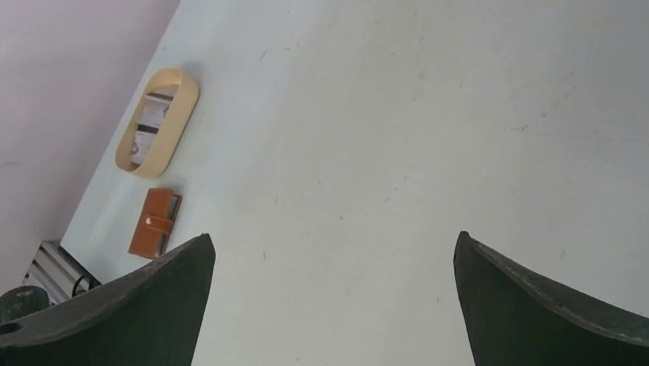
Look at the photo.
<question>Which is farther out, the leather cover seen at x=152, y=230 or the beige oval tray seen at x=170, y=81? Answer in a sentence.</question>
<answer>The more distant is the beige oval tray.</answer>
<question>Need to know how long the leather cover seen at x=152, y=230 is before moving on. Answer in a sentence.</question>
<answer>That's around 10.6 centimeters.</answer>
